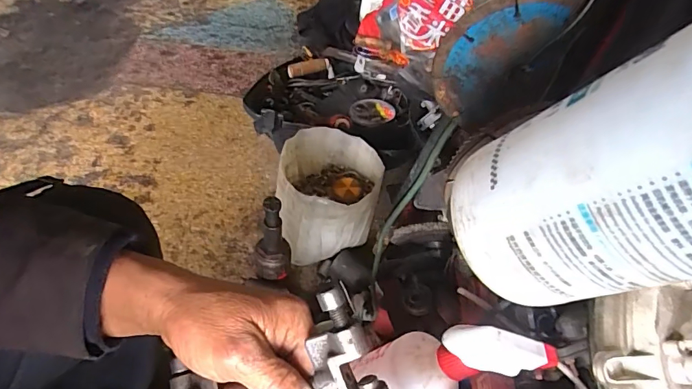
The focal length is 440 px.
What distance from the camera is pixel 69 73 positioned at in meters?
1.179

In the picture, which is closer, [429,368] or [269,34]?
[429,368]

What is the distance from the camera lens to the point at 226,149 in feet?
3.498

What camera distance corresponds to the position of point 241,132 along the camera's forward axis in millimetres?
1111

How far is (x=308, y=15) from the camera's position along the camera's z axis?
149.4 cm

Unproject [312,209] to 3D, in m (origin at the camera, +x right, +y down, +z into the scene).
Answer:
(-0.057, 0.027, 0.735)

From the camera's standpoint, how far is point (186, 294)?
25.4 cm

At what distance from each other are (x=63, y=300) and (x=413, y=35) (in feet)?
3.707

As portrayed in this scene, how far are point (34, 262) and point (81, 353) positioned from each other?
0.221 ft

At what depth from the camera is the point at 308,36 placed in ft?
4.611

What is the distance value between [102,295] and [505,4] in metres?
0.300

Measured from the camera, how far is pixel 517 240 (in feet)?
0.509

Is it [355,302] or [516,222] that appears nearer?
[516,222]

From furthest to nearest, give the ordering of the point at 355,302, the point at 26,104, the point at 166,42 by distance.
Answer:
the point at 166,42 > the point at 26,104 > the point at 355,302

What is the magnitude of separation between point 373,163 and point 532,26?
54.8 cm

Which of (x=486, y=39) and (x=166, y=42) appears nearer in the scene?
(x=486, y=39)

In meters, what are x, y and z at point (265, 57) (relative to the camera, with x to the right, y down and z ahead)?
(-0.240, -0.399, 1.326)

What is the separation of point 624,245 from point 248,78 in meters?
1.234

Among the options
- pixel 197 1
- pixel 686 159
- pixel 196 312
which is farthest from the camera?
pixel 197 1

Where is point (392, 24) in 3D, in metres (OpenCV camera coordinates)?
(0.121, -0.453, 1.243)

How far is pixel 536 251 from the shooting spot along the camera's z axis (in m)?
0.151

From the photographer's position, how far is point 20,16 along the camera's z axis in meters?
1.320

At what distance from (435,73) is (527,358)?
22.5 centimetres
